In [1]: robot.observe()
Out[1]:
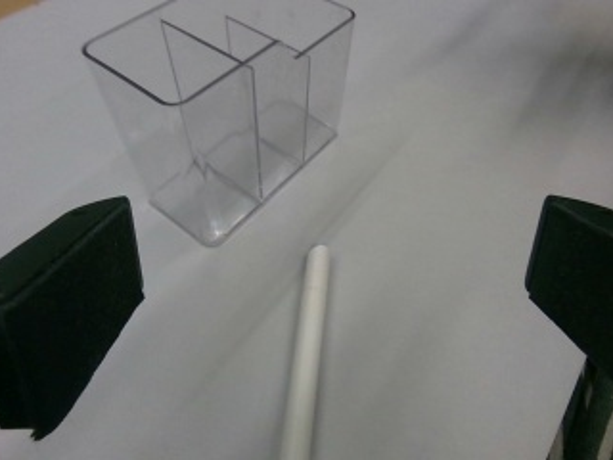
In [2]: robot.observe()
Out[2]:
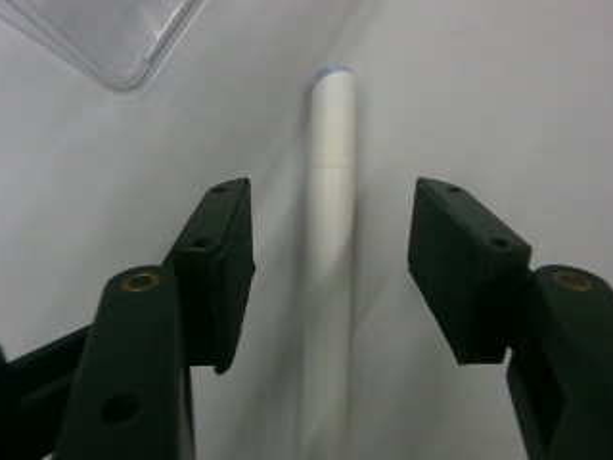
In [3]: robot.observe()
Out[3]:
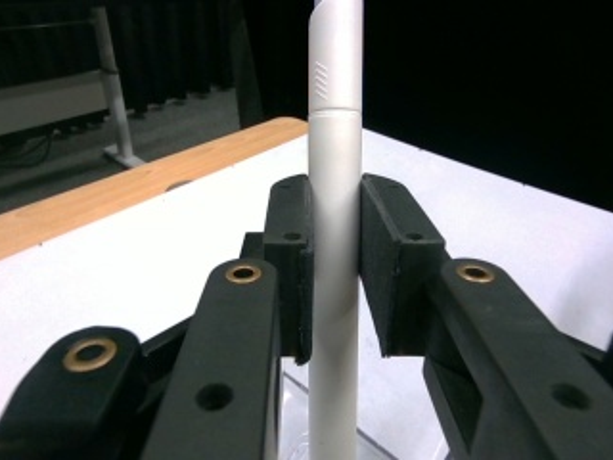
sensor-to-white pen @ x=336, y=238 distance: 9 cm
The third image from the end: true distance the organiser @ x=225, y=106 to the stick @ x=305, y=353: 12 cm
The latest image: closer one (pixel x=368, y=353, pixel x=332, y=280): pixel x=332, y=280
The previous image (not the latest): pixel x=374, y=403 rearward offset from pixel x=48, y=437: 5 cm
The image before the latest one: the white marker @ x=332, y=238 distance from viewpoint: 11 cm
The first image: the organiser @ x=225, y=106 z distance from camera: 17 cm
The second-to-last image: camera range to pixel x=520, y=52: 12 cm
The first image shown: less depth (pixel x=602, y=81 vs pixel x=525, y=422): pixel x=525, y=422
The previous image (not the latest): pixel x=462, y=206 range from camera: 9 cm
